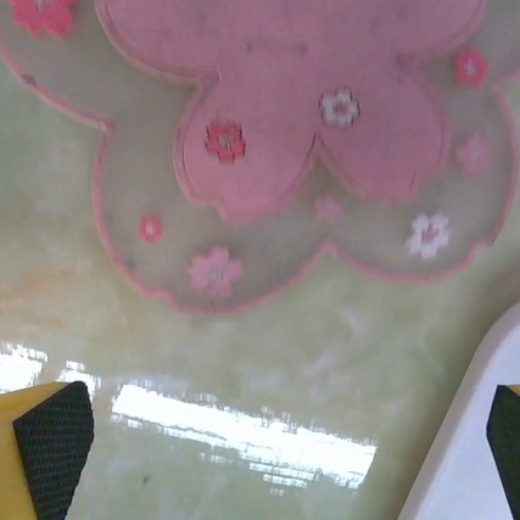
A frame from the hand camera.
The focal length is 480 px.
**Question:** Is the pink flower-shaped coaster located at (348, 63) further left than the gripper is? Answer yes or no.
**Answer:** No

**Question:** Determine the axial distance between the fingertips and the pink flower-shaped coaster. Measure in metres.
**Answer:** 0.065

